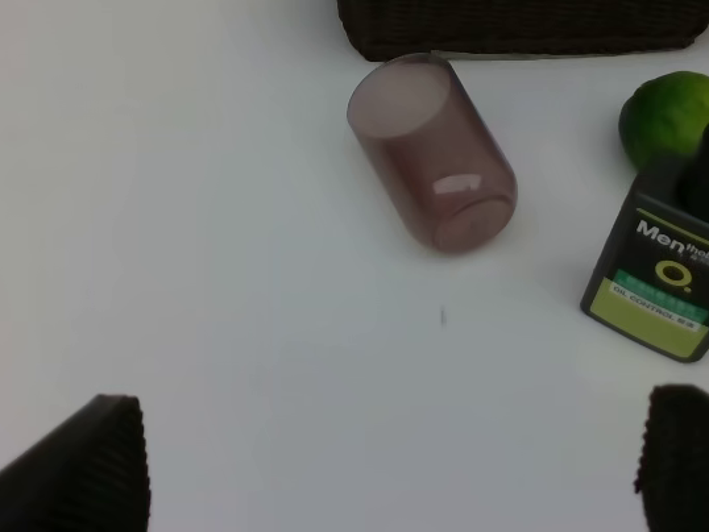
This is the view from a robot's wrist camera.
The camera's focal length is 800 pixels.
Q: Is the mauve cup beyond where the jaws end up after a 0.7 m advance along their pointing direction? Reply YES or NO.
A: NO
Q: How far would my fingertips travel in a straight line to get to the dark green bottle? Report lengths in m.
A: 0.252
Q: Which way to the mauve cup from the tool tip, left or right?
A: right
